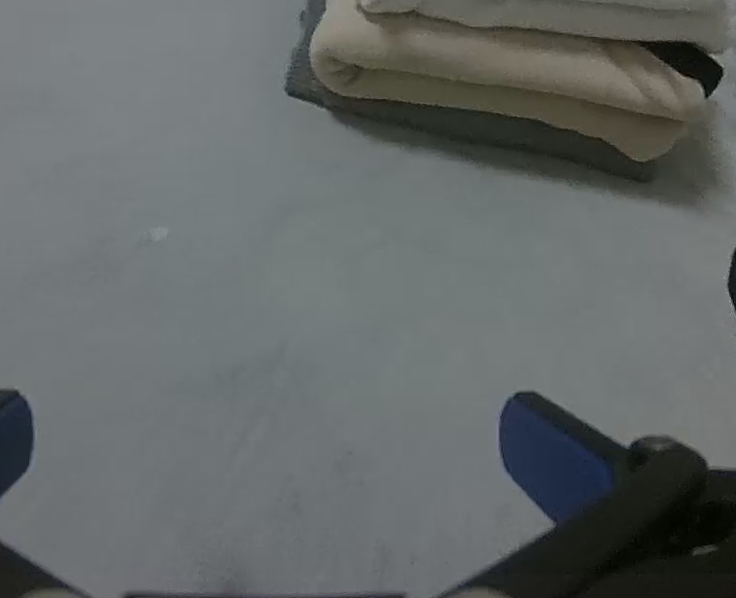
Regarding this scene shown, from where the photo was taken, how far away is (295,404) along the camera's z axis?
0.885 ft

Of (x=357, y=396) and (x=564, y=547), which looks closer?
(x=564, y=547)

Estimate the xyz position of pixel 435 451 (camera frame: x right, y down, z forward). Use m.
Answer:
(0.025, 0.056, 0.266)

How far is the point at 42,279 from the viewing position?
0.930ft

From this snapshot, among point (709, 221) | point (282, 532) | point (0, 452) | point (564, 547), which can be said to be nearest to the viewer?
point (564, 547)

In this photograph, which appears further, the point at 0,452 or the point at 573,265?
the point at 573,265

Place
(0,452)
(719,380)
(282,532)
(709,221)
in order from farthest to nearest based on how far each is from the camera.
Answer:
(709,221) → (719,380) → (282,532) → (0,452)

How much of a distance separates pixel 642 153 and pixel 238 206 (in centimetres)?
19.0

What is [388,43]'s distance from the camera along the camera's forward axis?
31.5 cm

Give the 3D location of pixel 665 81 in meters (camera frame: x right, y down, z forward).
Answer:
(0.134, -0.092, 0.296)

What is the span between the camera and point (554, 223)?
1.082 feet

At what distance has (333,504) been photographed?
251 millimetres

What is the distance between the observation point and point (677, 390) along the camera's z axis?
290mm

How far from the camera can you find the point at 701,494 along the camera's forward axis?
9.5 centimetres

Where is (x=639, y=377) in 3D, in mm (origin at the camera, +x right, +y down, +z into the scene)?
(113, 34, 291)

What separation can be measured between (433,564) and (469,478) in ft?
0.115

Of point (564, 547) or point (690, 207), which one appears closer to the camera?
point (564, 547)

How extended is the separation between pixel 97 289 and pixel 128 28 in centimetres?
17.2

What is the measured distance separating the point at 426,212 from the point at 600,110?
94mm

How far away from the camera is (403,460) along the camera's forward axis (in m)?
0.263

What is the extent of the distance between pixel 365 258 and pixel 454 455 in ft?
0.301

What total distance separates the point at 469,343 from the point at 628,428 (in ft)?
0.242

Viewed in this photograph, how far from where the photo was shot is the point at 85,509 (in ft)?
0.777
